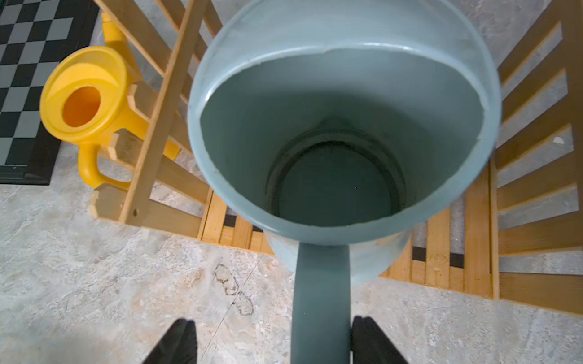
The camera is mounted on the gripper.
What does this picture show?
It shows a pale grey-blue container among slatted wooden pieces, with a yellow watering can and a checkered board off to the left.
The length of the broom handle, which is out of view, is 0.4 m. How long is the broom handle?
0.4 m
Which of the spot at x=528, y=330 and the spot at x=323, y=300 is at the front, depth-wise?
The spot at x=323, y=300.
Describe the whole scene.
A pale grey-blue container with a wide opening and a handle-like strip fills the middle of the view, seen from above. Slatted wooden pieces stand around it, with a yellow plastic watering can on the left beside part of a black and grey checkered board. Everything rests on a pale, mottled stone-like surface, and dark gripper tips show at the bottom edge.
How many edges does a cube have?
12 edges
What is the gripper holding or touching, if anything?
The pale grey-blue container's handle, it seems
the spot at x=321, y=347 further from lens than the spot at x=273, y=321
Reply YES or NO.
NO.
